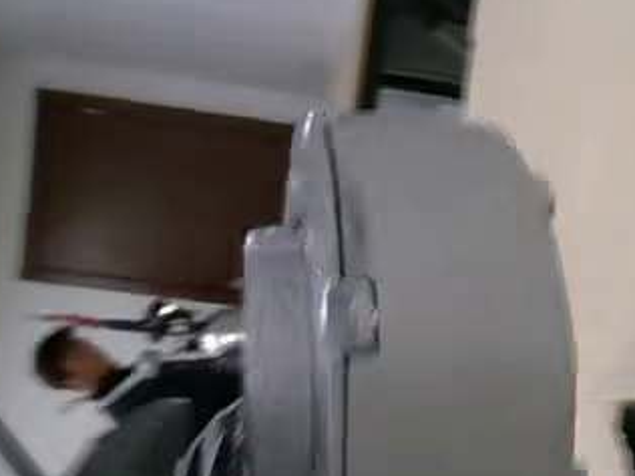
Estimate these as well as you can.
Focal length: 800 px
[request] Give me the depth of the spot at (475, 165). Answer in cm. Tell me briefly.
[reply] From the lens, the spot at (475, 165) is about 9.4 cm away.
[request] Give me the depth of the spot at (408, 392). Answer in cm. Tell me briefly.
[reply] From the lens, the spot at (408, 392) is about 8.1 cm away.
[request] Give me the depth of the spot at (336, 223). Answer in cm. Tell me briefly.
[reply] From the lens, the spot at (336, 223) is about 8.7 cm away.
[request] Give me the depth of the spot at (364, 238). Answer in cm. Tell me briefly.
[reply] From the lens, the spot at (364, 238) is about 8.6 cm away.
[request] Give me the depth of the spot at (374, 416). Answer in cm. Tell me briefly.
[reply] From the lens, the spot at (374, 416) is about 8.1 cm away.
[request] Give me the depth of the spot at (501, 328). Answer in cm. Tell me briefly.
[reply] From the lens, the spot at (501, 328) is about 8.4 cm away.
